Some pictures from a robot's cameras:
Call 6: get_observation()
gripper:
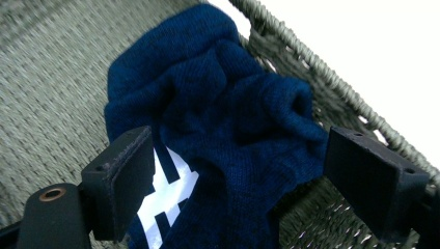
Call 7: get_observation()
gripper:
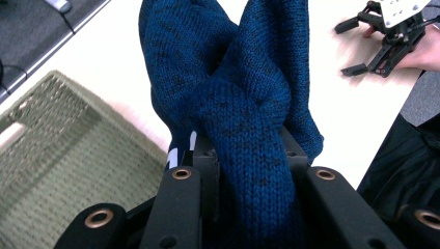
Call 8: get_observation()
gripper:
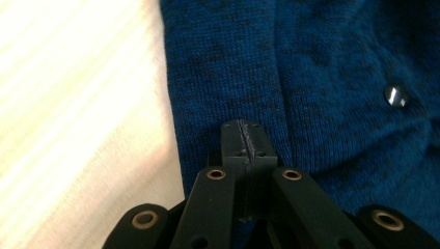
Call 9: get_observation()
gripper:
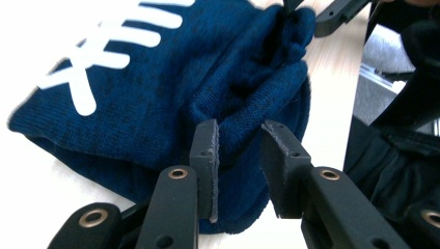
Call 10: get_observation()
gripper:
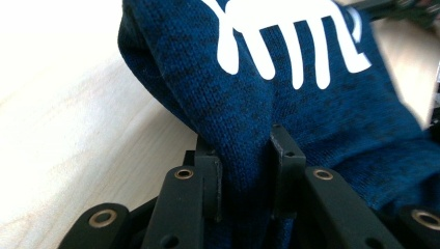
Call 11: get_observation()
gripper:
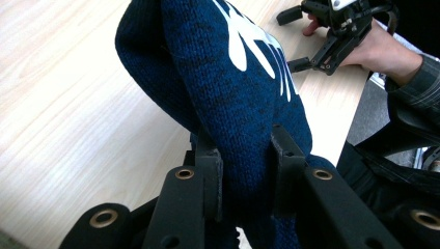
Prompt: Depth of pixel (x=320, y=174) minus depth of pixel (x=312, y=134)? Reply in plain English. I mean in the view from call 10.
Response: I'd say -6.9 cm.

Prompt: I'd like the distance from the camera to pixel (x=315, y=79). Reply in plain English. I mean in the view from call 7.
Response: That's 43.7 cm.

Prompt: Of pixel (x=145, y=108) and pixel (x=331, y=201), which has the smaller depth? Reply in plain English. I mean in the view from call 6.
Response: pixel (x=145, y=108)

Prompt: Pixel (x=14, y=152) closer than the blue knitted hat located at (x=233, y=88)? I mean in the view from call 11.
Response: No

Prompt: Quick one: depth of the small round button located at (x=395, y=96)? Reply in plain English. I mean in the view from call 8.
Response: The depth is 11.9 cm.

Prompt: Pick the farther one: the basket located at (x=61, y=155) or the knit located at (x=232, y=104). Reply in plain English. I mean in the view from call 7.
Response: the basket

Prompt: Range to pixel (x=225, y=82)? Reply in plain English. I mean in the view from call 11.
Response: About 8.2 cm from the camera.

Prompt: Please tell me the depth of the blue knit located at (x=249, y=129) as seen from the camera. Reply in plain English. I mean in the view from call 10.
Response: The camera is 8.4 cm from the blue knit located at (x=249, y=129).

